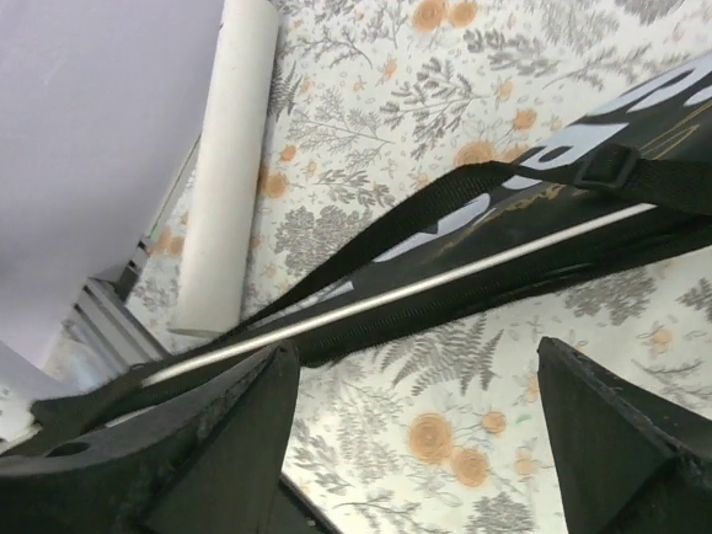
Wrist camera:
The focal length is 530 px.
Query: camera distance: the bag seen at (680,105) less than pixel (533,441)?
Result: Yes
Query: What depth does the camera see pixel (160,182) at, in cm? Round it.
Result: About 80 cm
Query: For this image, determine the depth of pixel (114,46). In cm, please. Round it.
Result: About 69 cm
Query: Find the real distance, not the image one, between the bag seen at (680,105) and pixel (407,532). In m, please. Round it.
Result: About 0.36 m
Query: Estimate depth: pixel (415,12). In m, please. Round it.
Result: About 0.55 m
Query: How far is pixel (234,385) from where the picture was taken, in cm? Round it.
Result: About 11 cm
